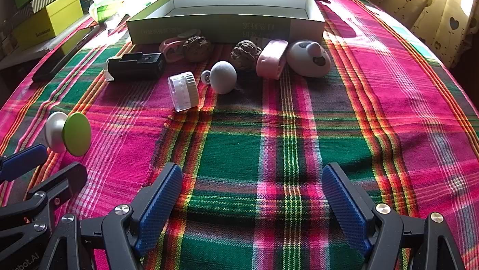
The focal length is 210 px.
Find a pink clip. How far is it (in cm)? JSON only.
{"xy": [271, 59], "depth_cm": 16.8}
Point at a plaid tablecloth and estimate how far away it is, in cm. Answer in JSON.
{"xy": [271, 154], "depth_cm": 13.0}
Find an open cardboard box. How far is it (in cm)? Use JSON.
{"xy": [224, 26], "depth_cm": 21.4}
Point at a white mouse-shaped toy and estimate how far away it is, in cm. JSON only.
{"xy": [309, 59], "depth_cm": 18.0}
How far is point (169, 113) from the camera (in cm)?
15.6
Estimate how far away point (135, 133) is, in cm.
14.1
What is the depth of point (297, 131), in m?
0.143
